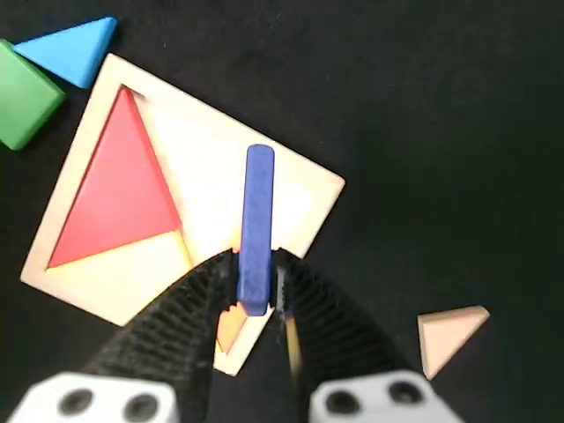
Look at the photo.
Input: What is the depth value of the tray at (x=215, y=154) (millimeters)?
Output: 194 mm.
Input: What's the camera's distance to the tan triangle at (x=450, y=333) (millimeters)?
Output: I'd say 211 mm.
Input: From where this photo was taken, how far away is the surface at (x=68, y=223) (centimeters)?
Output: Roughly 19.3 cm from the viewpoint.
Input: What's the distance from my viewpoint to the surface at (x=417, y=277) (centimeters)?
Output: 21.3 cm, roughly.
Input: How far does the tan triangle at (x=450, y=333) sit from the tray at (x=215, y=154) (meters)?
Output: Roughly 0.153 m in a straight line.
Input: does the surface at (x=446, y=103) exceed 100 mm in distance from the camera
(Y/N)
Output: Y
